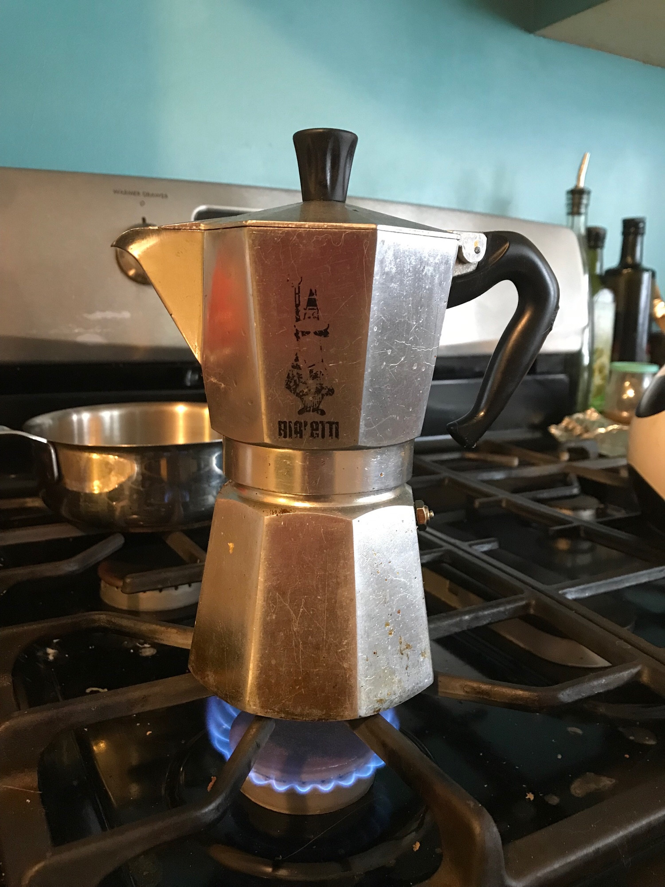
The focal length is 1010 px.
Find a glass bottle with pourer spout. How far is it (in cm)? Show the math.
Location: (580, 229)
Edge pixels: (585, 408), (587, 151)
Size in the image = √((587 − 585)² + (408 − 151)²) = 257 px
Actual size ≈ 30.5 cm
Depth = focal length × actual size / size in the image = 1010 × 30.5 / 257 = 119.9 cm
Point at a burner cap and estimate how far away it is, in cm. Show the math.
Location: (142, 598)
Edge pixels: (100, 582), (195, 602)
Size in the image = √((195 − 100)² + (602 − 582)²) = 97 px
Actual size ≈ 7.2 cm
Depth = focal length × actual size / size in the image = 1010 × 7.2 / 97 = 75.0 cm
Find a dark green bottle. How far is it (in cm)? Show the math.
Location: (631, 295)
Edge pixels: (629, 359), (633, 219)
Size in the image = √((633 − 629)² + (359 − 219)²) = 140 px
Actual size ≈ 17.6 cm
Depth = focal length × actual size / size in the image = 1010 × 17.6 / 140 = 127.0 cm
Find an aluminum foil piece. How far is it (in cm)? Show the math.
Location: (593, 431)
Edge pixels: (550, 425), (627, 440)
Size in the image = √((627 − 550)² + (440 − 425)²) = 78 px
Actual size ≈ 8.8 cm
Depth = focal length × actual size / size in the image = 1010 × 8.8 / 78 = 113.9 cm
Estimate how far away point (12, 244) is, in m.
0.849
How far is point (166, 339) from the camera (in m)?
0.927
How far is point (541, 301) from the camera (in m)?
0.645
